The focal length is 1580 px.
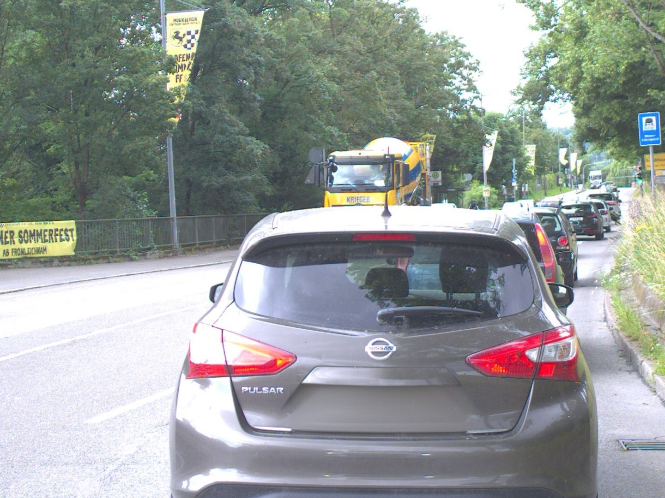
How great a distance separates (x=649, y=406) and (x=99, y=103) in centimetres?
3509

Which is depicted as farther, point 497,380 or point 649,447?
point 649,447

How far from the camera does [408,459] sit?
592 centimetres

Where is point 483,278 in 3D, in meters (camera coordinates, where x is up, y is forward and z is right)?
(-0.12, 6.33, 0.60)

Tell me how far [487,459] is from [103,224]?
4085 centimetres

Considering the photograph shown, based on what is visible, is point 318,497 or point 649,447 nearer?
point 318,497

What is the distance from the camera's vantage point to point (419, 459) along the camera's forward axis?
19.4 feet

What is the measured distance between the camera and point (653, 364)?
14.2 m

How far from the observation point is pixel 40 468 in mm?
9214

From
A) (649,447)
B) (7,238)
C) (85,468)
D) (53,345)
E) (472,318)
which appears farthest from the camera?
(7,238)

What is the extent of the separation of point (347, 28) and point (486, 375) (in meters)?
65.5

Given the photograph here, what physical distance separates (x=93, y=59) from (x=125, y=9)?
1669 mm

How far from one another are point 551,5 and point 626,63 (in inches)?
547

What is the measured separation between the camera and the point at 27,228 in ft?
134

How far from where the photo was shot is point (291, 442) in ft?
19.9

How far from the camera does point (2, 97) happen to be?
45575 mm

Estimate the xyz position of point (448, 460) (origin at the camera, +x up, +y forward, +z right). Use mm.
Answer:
(-793, 5956, 435)

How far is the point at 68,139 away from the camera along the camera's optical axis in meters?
53.8

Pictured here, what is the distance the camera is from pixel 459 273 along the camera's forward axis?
20.9 ft

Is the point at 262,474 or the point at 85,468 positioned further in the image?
the point at 85,468

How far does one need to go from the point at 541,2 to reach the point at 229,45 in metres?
17.0

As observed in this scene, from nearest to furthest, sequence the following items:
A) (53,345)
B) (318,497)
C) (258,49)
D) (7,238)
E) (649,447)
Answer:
(318,497)
(649,447)
(53,345)
(7,238)
(258,49)

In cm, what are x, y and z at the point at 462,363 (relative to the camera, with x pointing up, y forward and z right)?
(-44, 609, 50)
